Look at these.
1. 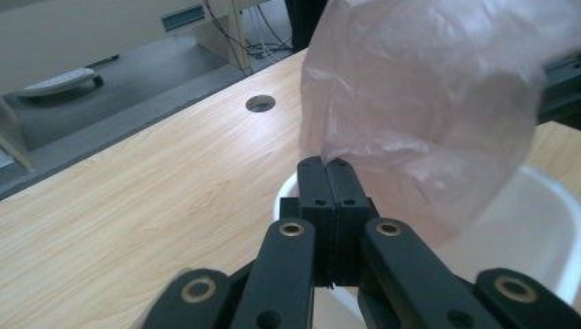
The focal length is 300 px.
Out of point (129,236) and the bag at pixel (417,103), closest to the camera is the bag at pixel (417,103).
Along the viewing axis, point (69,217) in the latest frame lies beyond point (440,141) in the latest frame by 242 mm.
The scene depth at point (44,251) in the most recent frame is 327 mm.
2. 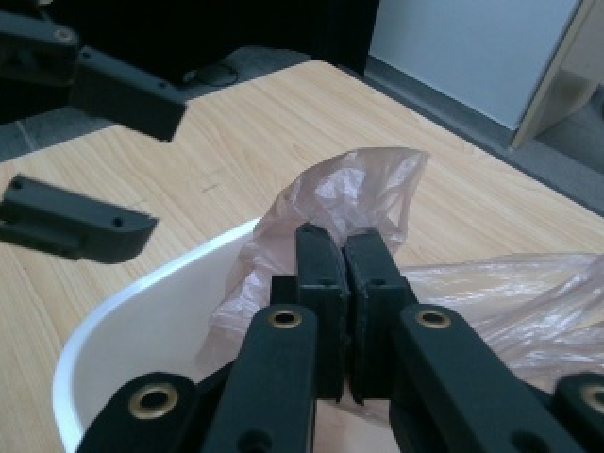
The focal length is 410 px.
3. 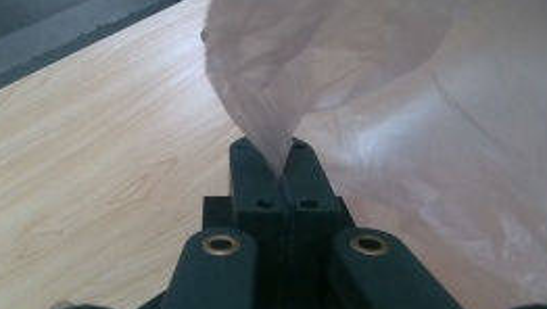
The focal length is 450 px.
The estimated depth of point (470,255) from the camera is 306 mm.
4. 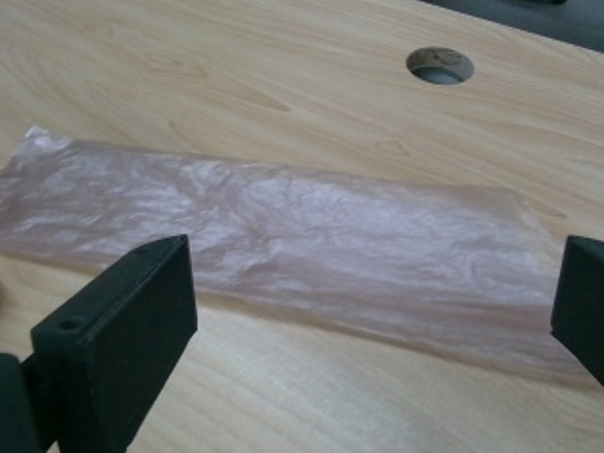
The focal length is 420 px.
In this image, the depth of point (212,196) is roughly 233 mm.
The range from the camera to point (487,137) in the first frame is 113 mm.
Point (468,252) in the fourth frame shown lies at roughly 201 mm from the camera.
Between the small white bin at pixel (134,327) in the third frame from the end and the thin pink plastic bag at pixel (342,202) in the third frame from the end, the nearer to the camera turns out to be the thin pink plastic bag.
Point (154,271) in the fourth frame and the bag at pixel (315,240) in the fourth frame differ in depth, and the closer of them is point (154,271) in the fourth frame.
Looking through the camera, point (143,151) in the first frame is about 433 mm away.
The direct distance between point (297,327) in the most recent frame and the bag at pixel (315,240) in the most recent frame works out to 47 mm.
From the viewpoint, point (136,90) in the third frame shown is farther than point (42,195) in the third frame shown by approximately 77 mm.
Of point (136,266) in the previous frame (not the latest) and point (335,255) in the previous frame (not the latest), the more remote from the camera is point (136,266) in the previous frame (not the latest).
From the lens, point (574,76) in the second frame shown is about 1534 mm away.
